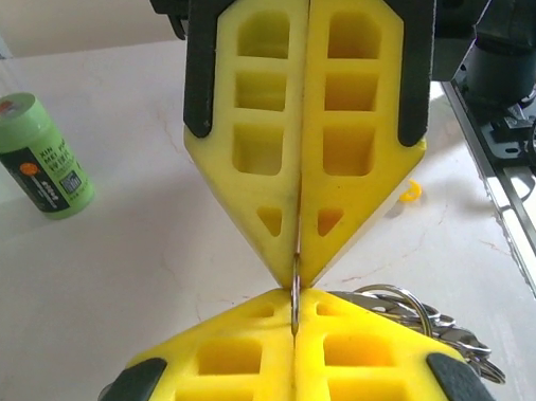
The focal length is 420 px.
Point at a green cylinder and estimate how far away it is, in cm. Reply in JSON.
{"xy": [15, 124], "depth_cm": 31.6}
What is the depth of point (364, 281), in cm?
29.3
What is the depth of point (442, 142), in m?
0.390
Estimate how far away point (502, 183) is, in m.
0.345
